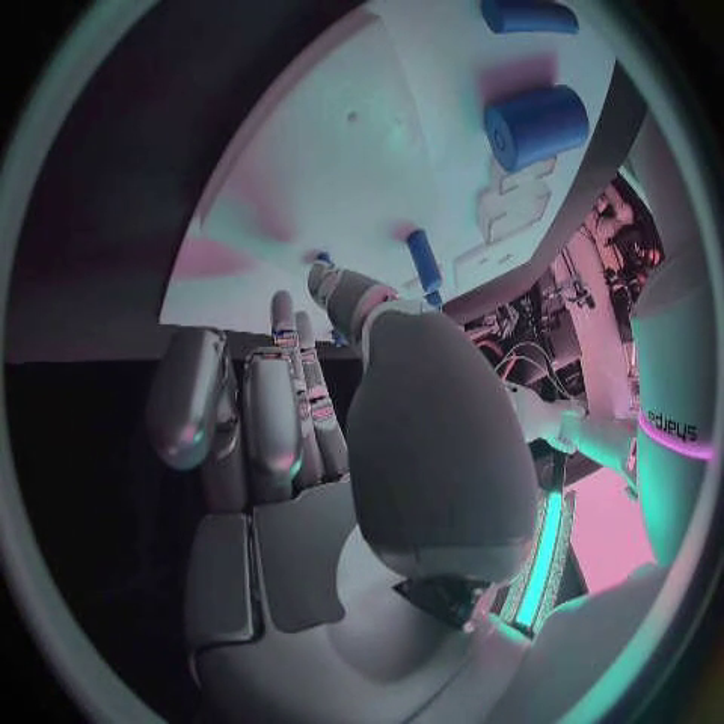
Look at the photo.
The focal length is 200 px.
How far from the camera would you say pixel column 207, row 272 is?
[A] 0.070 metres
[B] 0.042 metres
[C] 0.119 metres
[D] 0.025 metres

C

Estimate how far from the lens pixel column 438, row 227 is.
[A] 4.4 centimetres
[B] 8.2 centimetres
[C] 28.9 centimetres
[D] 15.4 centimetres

D

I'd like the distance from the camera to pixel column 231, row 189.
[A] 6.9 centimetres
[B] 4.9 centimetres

A

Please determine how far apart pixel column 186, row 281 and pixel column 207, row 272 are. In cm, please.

1.9 centimetres

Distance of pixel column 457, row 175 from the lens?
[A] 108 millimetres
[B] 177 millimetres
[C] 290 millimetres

A

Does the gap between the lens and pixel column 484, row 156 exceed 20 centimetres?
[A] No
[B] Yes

A

